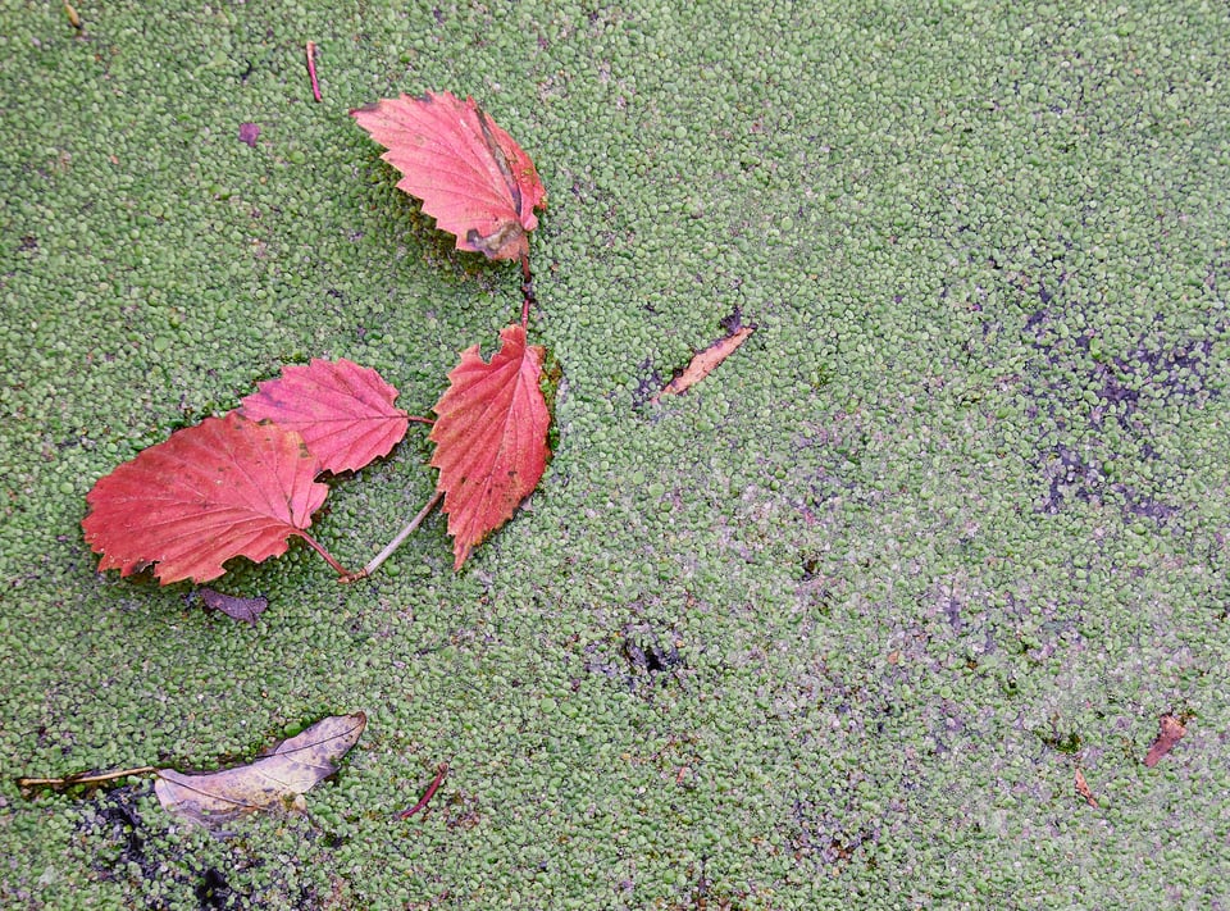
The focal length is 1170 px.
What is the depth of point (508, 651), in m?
0.296
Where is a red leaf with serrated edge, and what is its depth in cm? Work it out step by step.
Pixel: (204, 500)
Endpoints: (86, 536), (319, 467)
Span in pixels = √((319 − 86)² + (536 − 467)²) = 243 px
Actual span ≈ 5.8 cm
Depth = focal length × actual span ÷ span in pixels = 1170 × 5.8 ÷ 243 = 27.9 cm
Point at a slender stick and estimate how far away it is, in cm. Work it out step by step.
Pixel: (83, 778)
Endpoints: (17, 786), (156, 769)
Span in pixels = √((156 − 17)² + (786 − 769)²) = 140 px
Actual span ≈ 3.4 cm
Depth = focal length × actual span ÷ span in pixels = 1170 × 3.4 ÷ 140 = 28.4 cm
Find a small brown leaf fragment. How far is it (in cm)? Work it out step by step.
Pixel: (262, 775)
Endpoints: (164, 809), (367, 722)
Span in pixels = √((367 − 164)² + (809 − 722)²) = 221 px
Actual span ≈ 5.4 cm
Depth = focal length × actual span ÷ span in pixels = 1170 × 5.4 ÷ 221 = 28.6 cm
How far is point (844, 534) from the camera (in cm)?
30.3
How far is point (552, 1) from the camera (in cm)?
30.8
